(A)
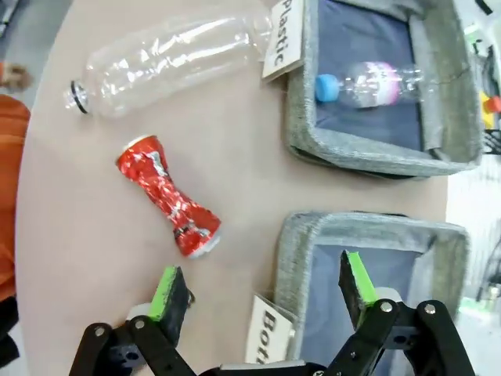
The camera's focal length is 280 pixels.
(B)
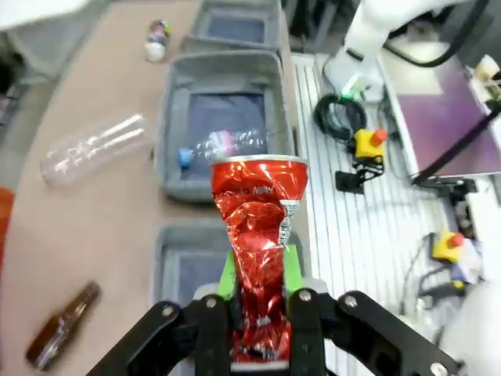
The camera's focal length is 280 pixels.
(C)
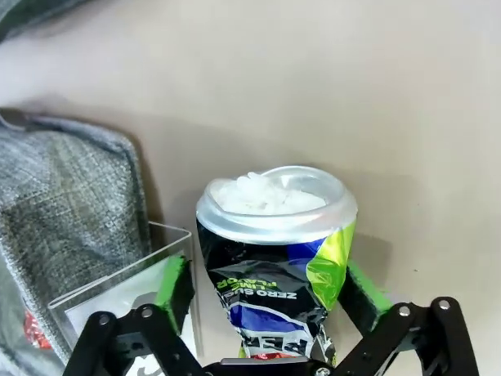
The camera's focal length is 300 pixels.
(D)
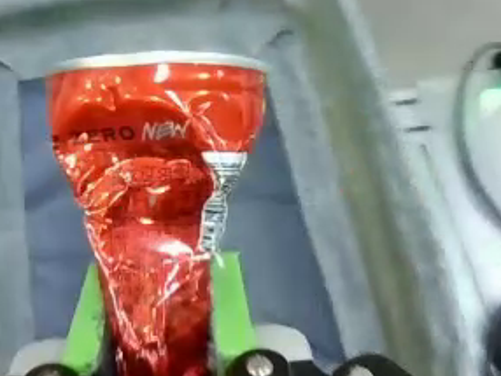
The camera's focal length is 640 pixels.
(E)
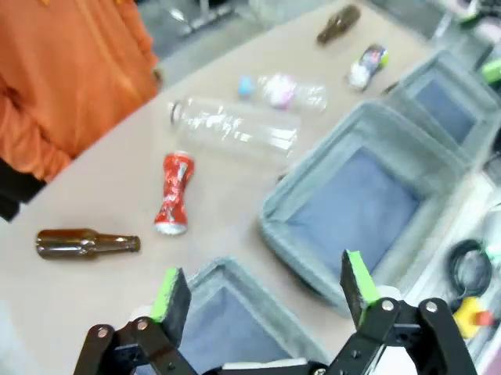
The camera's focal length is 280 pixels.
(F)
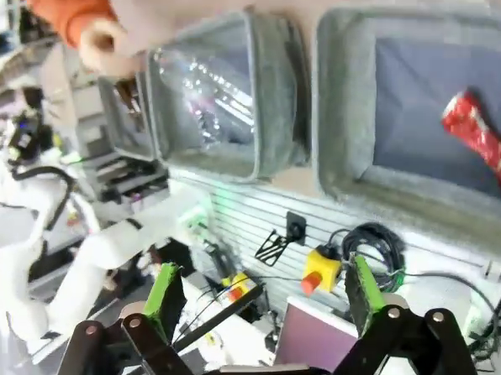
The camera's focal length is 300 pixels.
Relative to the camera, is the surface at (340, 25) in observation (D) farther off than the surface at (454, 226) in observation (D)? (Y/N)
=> N
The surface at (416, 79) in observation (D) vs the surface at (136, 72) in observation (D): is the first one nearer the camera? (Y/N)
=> N
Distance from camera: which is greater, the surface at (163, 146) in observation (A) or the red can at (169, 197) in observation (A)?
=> the surface at (163, 146) in observation (A)
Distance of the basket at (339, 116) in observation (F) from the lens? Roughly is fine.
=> 360 mm
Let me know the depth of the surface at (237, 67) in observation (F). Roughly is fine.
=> 476 mm
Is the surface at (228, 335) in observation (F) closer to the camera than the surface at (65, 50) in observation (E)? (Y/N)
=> N
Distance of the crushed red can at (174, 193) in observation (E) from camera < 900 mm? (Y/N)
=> Y
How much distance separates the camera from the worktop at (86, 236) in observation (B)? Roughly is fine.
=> 442 mm
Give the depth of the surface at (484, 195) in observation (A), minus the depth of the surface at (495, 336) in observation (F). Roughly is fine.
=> 832 mm
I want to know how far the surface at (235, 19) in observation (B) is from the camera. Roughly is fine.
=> 736 mm
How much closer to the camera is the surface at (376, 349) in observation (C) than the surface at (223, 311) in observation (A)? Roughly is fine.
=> 226 mm
